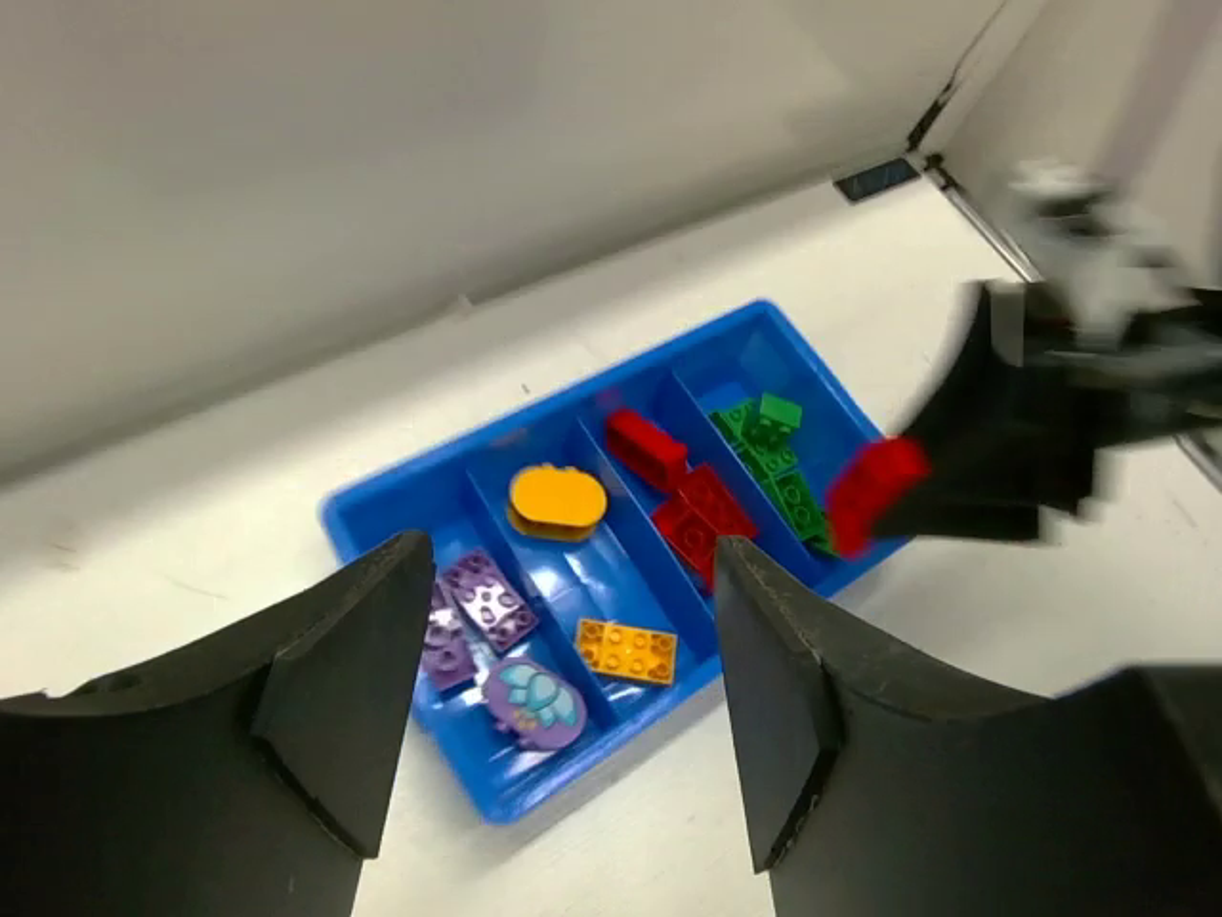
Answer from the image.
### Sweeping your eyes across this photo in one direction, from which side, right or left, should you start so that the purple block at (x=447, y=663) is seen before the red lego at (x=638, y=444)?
left

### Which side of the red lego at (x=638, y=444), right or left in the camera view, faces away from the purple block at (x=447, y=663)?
right

